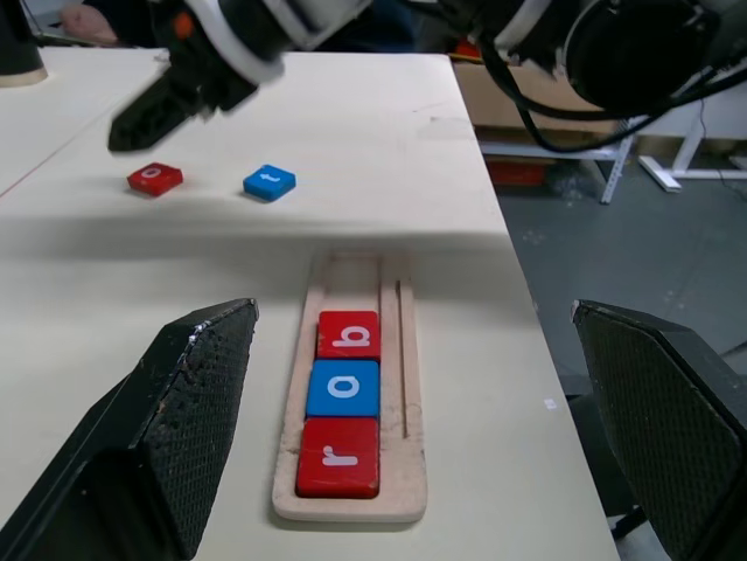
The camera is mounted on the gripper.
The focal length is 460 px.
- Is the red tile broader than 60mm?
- nope
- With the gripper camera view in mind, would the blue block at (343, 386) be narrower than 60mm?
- yep
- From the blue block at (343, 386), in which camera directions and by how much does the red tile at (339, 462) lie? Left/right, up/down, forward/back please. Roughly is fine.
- 0mm left, 24mm down, 28mm back
